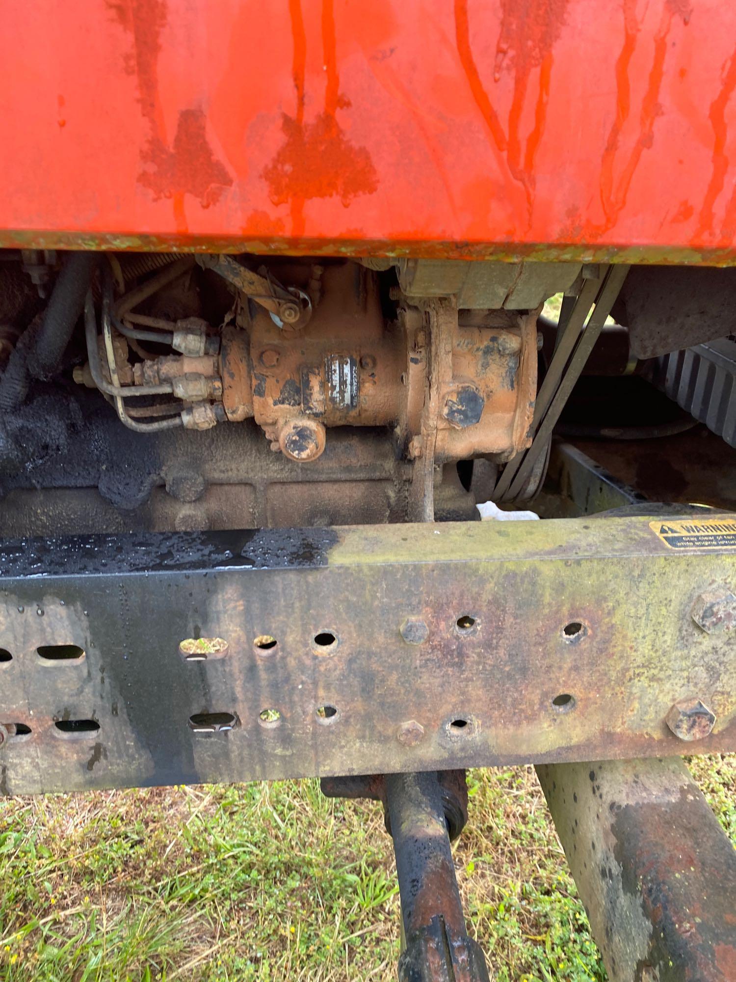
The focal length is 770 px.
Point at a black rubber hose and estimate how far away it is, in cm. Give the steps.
Location: (62, 314)
Edges: (37, 378), (85, 252)
Span in pixels = √((85 − 37)² + (378 − 252)²) = 135 px
Actual span ≈ 13.0 cm
Depth = focal length × actual span / span in pixels = 770 × 13.0 / 135 = 74.1 cm
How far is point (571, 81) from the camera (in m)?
0.488
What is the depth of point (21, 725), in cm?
70.9
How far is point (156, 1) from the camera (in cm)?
46.0
